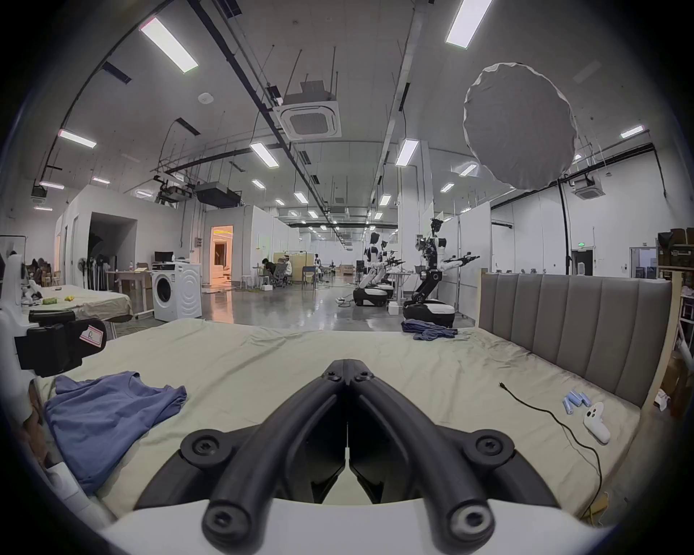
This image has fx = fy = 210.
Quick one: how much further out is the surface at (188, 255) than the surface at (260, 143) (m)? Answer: 2.63m
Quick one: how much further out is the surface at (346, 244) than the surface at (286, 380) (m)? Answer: 7.21m
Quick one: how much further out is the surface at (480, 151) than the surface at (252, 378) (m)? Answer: 0.49m
